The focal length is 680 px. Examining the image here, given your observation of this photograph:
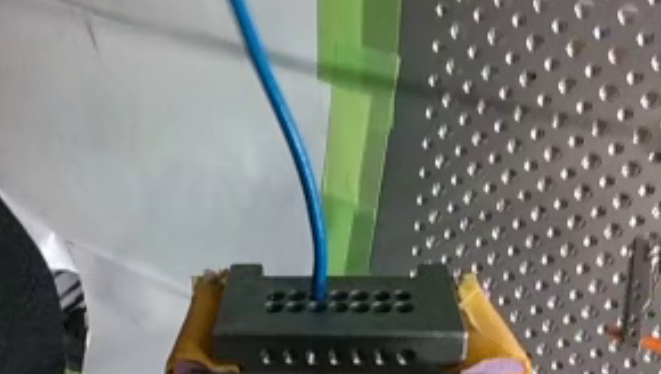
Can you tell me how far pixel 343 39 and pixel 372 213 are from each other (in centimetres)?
11.6

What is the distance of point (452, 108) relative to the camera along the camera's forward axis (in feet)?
1.287

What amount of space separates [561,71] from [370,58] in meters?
0.106

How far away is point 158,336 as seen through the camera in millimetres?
648

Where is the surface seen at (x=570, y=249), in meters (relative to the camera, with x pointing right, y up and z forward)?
(0.142, -0.037, 0.406)

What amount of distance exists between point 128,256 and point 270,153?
0.740 ft

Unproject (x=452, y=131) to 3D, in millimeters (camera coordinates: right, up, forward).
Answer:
(71, 32, 399)

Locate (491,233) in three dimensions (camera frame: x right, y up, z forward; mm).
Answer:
(98, -29, 420)

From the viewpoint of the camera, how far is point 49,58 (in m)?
0.523

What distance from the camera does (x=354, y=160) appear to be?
1.437ft

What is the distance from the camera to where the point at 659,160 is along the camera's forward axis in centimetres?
35.8

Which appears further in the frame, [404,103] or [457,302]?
[404,103]

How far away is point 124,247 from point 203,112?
0.201 m

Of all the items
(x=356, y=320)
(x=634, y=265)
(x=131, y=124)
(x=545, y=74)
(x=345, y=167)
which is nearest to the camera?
(x=356, y=320)

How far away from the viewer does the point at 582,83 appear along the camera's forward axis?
1.165 feet

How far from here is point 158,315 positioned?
0.635m

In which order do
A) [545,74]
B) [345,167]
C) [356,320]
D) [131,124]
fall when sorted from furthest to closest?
[131,124] > [345,167] > [545,74] > [356,320]

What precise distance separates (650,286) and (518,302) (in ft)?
0.630

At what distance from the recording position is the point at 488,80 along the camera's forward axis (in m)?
0.375

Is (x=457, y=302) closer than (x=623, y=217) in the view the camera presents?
Yes

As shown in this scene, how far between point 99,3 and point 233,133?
126mm

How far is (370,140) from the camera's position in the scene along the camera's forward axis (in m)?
0.426

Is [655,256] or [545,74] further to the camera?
[545,74]
